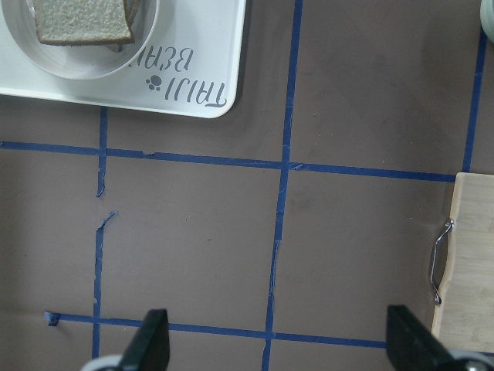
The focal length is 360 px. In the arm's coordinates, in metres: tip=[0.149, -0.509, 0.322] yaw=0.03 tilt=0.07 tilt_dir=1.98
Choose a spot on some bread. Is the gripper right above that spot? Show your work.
Bread: at (65, 22)
Spot straight below the gripper: (264, 216)
Error right in the image ≈ -0.232 m
Error up in the image ≈ 0.242 m
Image right, in the arm's axes = (cos(yaw), sin(yaw)) = (cos(0.03), sin(0.03)) = (1.000, 0.030)
Image up, in the arm's axes = (-sin(yaw), cos(yaw)) = (-0.030, 1.000)
Move = error right · image right + error up · image up = -0.232 · (1.000, 0.030) + 0.242 · (-0.030, 1.000) = (-0.239, 0.235) m
Goal = tip + move = (0.149, -0.509) + (-0.239, 0.235) = (-0.090, -0.274) m
Distance to move = √((-0.239)² + 0.235²) = 0.335 m
Lined up (within 0.02 m)? 0.335 ≥ 0.02, so no
